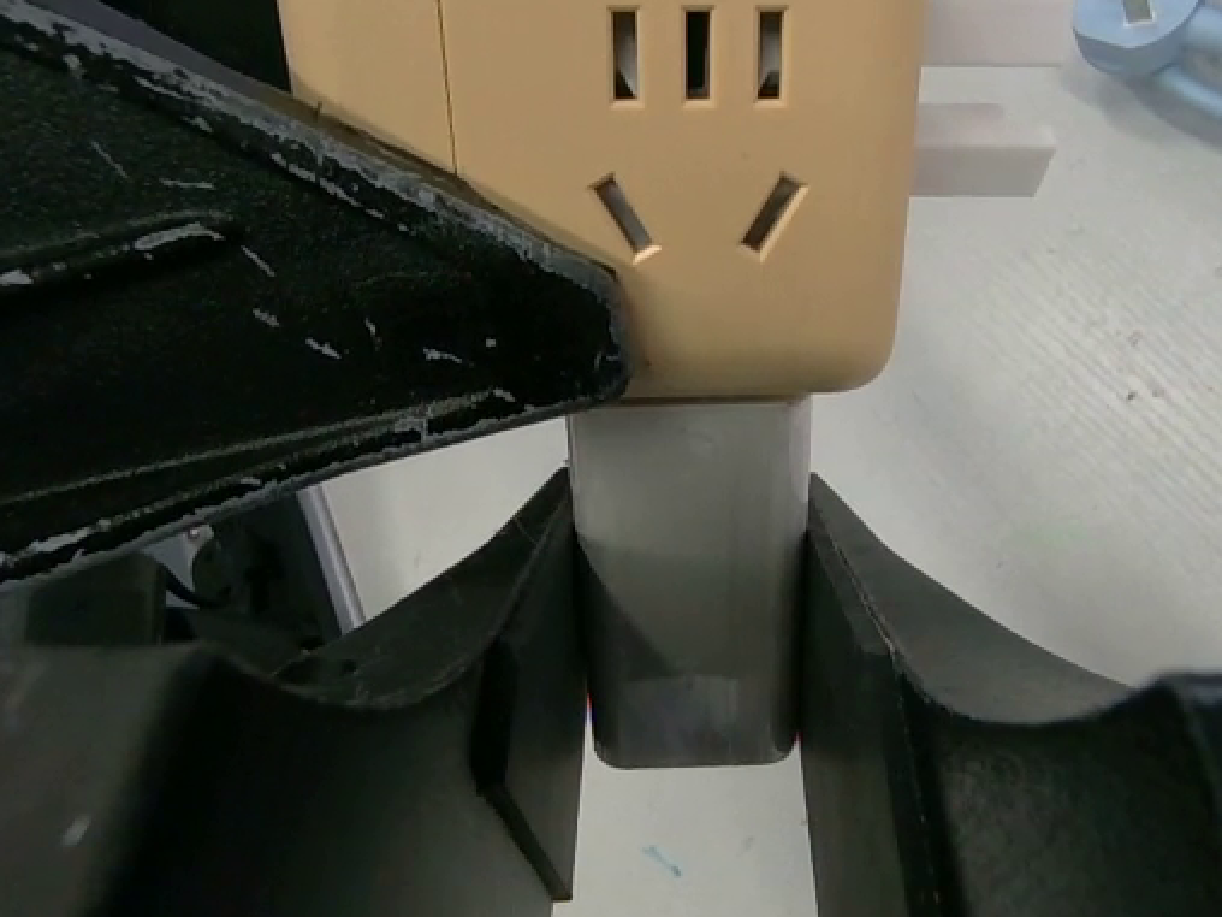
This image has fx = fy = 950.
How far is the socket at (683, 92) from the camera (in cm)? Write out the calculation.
Physical size: about 5.5 cm
Edge pixels: (299, 92), (915, 92)
Size in pixels = 915 - 299 = 616 px
Distance = focal length * physical size / size in pixels = 950 * 5.5 / 616 = 8.5 cm
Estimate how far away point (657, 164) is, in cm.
8.7
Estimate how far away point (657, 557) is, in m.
0.113
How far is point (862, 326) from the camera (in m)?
0.094
